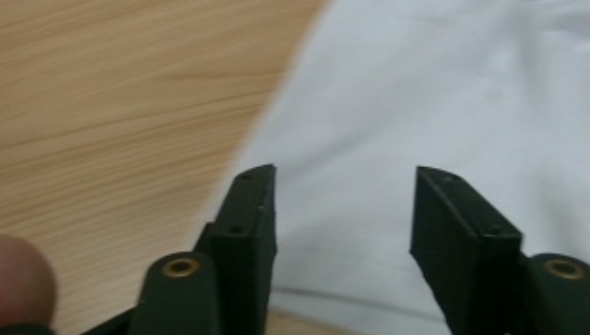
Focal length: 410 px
Operator: depth of the surface at (97, 254)
Measure in mm.
Robot: 130
Operator: Distance from camera to the surface at (10, 99): does it exceed 70mm?
Robot: yes
Operator: Give me the direct distance from the surface at (120, 116) to the surface at (97, 254). Measure in mm.
Robot: 52
